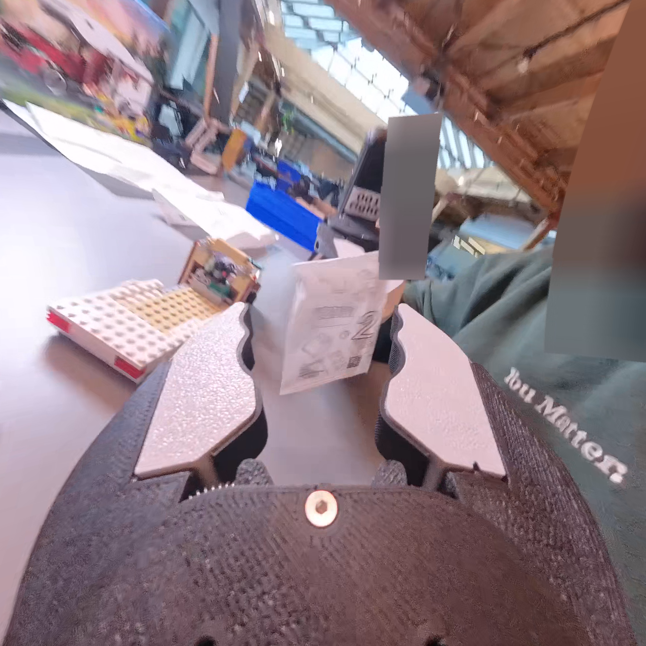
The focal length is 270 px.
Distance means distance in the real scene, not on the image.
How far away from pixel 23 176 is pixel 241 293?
0.867 ft

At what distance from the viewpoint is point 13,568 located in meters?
0.095

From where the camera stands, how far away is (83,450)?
131 mm

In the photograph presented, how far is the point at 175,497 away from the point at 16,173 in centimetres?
40.5

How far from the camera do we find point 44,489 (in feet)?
0.374

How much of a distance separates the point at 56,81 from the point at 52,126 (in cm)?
7.7

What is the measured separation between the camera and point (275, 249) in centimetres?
57.2

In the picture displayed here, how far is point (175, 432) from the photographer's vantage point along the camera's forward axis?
6.7 cm

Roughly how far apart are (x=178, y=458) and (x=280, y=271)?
441 mm

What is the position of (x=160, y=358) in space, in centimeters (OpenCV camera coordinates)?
(-10.5, 2.3, 17.5)

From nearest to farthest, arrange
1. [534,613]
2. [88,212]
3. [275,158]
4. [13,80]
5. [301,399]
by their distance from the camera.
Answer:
[534,613] → [301,399] → [88,212] → [13,80] → [275,158]

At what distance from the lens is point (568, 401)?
0.232m

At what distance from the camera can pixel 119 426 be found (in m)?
0.068

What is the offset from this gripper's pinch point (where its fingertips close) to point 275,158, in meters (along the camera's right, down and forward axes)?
(-0.774, -2.669, 4.262)

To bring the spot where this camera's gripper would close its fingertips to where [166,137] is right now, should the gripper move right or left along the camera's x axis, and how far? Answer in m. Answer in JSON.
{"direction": "left", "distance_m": 0.430}

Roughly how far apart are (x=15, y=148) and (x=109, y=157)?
0.457 feet

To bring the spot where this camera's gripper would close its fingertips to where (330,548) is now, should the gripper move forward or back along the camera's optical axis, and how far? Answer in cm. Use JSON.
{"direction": "back", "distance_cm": 9.9}

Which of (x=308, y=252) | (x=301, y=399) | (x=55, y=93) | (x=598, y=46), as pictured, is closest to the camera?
(x=301, y=399)

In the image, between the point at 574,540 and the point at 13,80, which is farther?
the point at 13,80

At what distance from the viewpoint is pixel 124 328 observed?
17.2 cm

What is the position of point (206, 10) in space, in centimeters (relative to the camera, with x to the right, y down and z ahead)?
(-60.4, -162.5, 140.9)

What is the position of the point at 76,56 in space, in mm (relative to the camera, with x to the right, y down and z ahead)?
(-370, -400, 407)

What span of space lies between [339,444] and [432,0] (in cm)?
542.0

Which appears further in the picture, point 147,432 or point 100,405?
point 100,405

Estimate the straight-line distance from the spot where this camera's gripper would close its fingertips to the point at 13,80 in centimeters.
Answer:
57.4

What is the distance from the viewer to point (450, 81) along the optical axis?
13.598ft
